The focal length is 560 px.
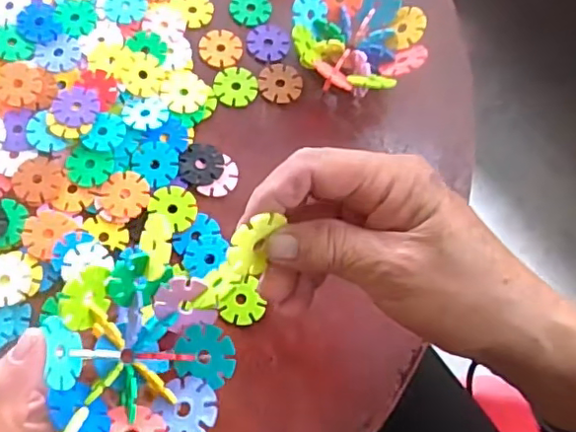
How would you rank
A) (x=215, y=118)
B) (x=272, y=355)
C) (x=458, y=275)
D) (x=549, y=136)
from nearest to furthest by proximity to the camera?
(x=458, y=275), (x=272, y=355), (x=215, y=118), (x=549, y=136)

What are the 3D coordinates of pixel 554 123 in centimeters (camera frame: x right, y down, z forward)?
(43.1, -15.4, 102.1)

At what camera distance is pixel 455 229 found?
0.226 metres

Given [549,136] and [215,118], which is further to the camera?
[549,136]

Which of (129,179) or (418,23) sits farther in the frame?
(418,23)

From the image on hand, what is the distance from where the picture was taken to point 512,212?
107.2cm

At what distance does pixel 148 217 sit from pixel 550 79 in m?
0.845

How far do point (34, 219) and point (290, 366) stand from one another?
7.31 inches

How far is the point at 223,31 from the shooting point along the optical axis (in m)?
0.419

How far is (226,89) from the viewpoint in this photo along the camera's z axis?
40.3 cm

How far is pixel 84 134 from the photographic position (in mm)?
360

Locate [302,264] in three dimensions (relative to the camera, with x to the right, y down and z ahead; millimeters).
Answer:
(5, 20, 242)

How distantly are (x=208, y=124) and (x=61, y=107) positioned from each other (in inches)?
4.00

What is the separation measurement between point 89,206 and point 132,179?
3.4 centimetres

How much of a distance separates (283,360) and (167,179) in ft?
0.453

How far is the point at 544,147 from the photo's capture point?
104.0 cm

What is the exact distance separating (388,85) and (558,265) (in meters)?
0.707

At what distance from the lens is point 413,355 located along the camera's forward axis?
362mm

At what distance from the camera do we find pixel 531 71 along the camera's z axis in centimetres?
100.2

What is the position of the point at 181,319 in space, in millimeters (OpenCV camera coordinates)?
(-55, 52, 281)

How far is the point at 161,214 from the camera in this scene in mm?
358

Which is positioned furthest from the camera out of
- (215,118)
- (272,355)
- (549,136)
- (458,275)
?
(549,136)

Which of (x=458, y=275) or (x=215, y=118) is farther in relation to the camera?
(x=215, y=118)
